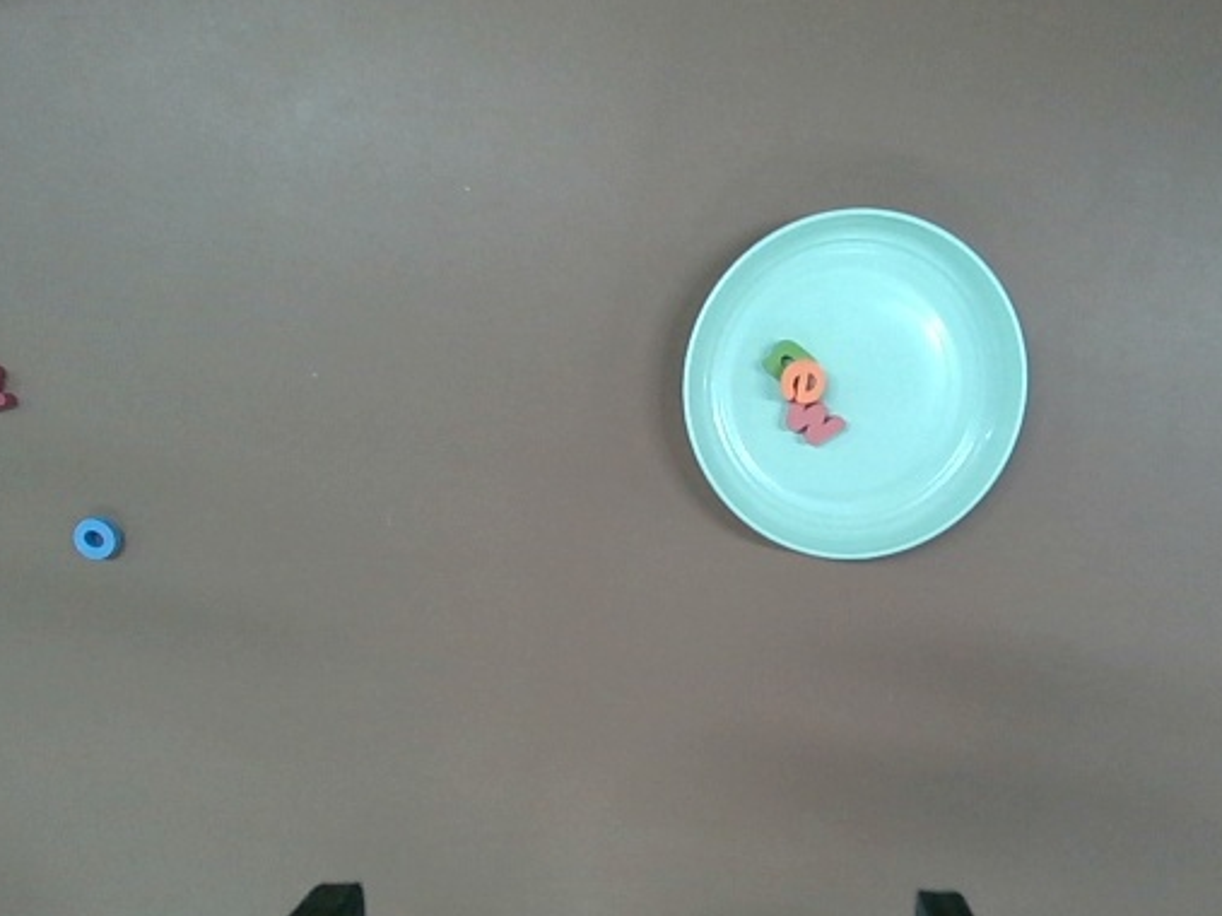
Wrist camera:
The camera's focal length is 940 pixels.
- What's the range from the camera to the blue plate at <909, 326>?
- Close to 54.4 centimeters.
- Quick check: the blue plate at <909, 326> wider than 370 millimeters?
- No.
